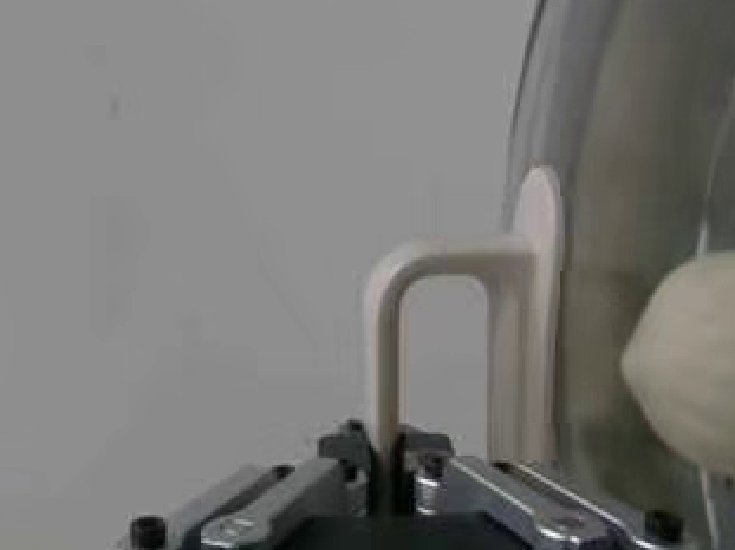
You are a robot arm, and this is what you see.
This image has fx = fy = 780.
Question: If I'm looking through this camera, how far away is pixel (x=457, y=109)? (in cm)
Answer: 52.5 cm

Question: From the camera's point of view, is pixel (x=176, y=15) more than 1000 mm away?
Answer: no

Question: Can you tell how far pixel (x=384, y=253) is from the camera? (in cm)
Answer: 52.9 cm

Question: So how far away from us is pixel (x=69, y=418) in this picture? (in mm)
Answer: 532 mm

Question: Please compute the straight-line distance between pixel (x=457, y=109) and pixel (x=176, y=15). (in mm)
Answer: 201 mm

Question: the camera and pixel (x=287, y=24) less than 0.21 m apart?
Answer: no

